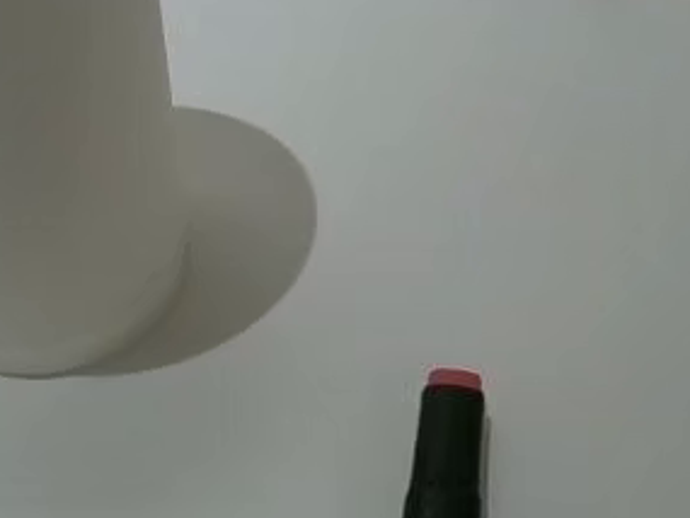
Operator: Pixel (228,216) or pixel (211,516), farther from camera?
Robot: Pixel (228,216), it's more distant.
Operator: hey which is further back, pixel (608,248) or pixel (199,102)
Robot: Pixel (199,102) is further.
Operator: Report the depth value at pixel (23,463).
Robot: I'd say 21.9 centimeters.
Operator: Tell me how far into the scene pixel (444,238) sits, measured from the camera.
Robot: Its depth is about 25.0 centimeters.
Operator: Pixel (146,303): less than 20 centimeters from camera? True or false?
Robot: False
